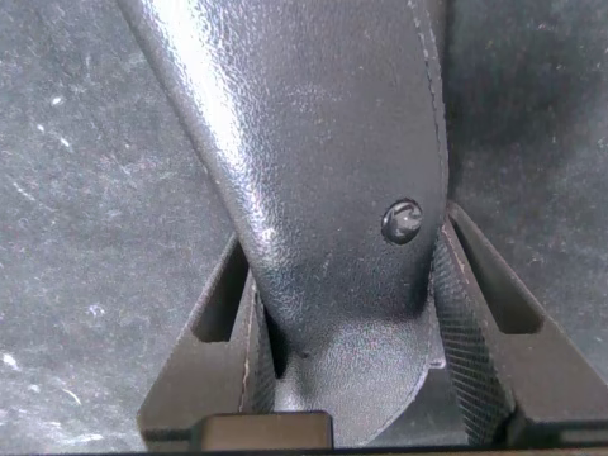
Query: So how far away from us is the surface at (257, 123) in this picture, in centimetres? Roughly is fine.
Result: 10 centimetres
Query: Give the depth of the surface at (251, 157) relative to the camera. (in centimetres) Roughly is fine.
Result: 10 centimetres
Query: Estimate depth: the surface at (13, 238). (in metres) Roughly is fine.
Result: 0.13 metres
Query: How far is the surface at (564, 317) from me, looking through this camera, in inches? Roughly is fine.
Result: 5 inches
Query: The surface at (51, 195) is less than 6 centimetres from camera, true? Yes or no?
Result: no
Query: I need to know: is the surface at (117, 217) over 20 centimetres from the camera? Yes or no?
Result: no
